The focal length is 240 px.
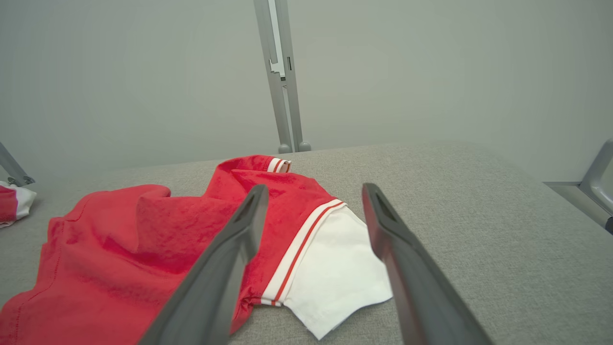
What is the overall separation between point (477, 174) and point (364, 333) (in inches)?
11.95

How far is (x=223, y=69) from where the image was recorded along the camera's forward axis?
66.0 cm

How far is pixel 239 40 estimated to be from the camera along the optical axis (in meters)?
0.62

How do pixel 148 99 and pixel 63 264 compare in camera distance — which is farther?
pixel 148 99

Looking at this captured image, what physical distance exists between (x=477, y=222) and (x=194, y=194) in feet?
1.26

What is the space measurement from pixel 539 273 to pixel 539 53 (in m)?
0.73

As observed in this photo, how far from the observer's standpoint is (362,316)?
0.20 metres

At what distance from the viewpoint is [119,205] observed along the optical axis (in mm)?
320

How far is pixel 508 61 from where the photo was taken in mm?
638

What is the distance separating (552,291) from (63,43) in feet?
3.52

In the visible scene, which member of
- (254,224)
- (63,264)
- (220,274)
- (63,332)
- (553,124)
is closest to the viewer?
(220,274)

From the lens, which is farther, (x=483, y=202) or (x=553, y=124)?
(x=553, y=124)

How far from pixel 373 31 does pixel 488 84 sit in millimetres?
378

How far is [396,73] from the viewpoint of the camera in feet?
2.19

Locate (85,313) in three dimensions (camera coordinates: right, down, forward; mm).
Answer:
(-209, 133, 211)

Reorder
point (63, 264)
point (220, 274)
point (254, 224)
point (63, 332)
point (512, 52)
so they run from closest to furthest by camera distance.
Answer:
point (220, 274), point (254, 224), point (63, 332), point (63, 264), point (512, 52)

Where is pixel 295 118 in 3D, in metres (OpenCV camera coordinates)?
(-0.035, -0.171, 0.750)

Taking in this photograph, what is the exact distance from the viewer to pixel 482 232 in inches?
10.27

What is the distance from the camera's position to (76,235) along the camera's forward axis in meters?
0.28

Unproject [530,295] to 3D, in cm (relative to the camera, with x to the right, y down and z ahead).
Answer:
(20.0, 11.0, 20.1)

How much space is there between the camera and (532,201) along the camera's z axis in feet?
0.98

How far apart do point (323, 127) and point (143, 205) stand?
59.9 centimetres

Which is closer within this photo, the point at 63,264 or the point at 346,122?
the point at 63,264
